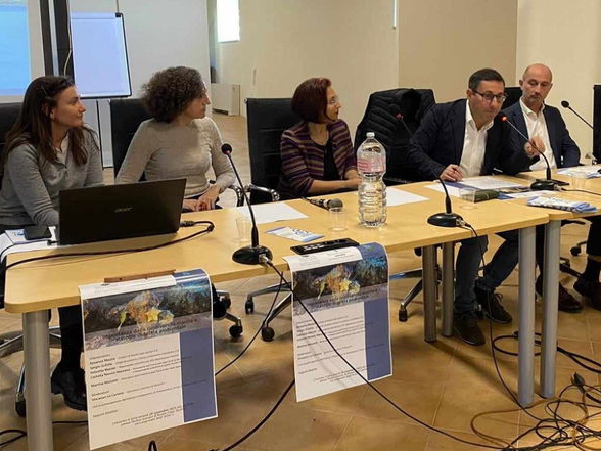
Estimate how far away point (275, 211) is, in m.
2.209
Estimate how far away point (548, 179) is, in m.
2.550
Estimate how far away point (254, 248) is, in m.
1.675
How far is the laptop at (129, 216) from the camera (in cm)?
179.5
